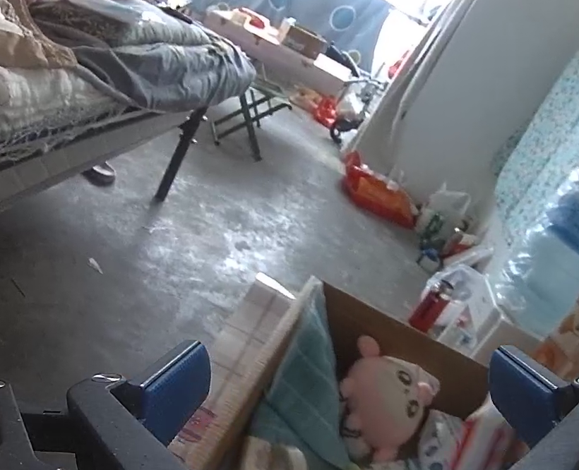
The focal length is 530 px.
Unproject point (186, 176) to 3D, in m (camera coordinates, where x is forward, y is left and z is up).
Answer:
(1.823, 0.363, 0.204)

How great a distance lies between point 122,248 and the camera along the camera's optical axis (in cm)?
128.5

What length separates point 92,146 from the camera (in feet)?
3.151

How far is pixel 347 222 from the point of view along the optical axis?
7.181 feet

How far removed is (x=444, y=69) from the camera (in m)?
2.442

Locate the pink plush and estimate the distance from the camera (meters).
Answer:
(391, 398), 0.477 meters

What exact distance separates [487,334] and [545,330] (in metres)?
0.143

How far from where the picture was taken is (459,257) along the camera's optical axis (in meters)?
2.181

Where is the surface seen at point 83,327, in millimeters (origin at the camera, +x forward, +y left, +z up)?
(1001, 417, -185)

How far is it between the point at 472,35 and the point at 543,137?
2.169 ft

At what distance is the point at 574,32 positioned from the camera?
7.131 feet

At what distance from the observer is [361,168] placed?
8.055ft

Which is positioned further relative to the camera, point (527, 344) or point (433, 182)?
point (433, 182)

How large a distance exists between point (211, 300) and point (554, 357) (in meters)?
0.805

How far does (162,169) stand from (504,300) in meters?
1.170

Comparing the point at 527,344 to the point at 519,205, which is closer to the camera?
the point at 527,344

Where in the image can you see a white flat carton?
[250, 327]

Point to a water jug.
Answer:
(575, 250)

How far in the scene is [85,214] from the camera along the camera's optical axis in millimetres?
1323

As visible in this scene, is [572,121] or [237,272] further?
[572,121]
